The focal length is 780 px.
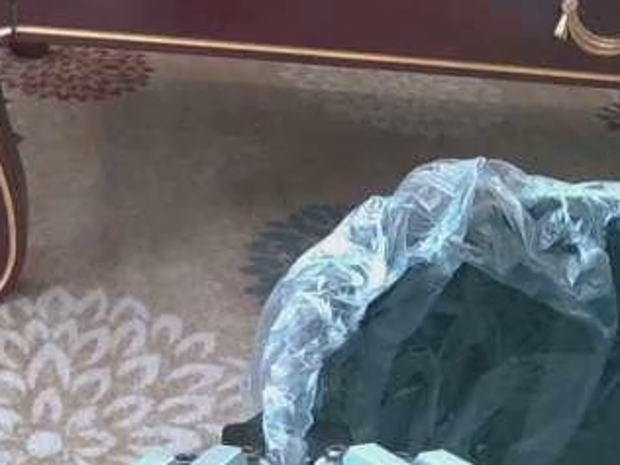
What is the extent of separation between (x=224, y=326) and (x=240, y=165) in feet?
1.178

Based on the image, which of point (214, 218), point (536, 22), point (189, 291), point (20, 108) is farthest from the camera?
point (20, 108)

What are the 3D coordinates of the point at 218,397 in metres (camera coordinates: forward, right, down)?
(0.750, -0.090, 0.163)

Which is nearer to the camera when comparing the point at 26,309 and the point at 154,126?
the point at 26,309

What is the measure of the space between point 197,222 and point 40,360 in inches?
12.09

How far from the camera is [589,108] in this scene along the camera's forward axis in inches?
61.18

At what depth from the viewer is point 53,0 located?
2.046 feet

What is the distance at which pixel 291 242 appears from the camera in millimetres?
996

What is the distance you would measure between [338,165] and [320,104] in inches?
8.49

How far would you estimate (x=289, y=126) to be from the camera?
127.7 cm

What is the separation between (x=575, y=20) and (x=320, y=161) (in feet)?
1.686

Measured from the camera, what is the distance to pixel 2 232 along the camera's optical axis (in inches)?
29.31

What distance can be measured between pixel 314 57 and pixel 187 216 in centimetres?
36.2

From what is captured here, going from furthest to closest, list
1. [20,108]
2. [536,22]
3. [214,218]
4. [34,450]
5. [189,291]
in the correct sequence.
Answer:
[20,108]
[214,218]
[189,291]
[536,22]
[34,450]

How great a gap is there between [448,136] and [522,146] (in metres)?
0.135

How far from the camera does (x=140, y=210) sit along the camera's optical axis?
0.986 m

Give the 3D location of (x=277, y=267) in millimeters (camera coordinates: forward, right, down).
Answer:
(941, -41, 44)

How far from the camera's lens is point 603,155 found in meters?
1.385

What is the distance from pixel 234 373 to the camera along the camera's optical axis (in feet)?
2.557

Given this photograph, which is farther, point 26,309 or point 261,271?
point 261,271

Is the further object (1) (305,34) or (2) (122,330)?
(2) (122,330)

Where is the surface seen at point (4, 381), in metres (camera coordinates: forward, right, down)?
(0.714, -0.293, 0.143)

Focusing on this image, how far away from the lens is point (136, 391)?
0.738 meters
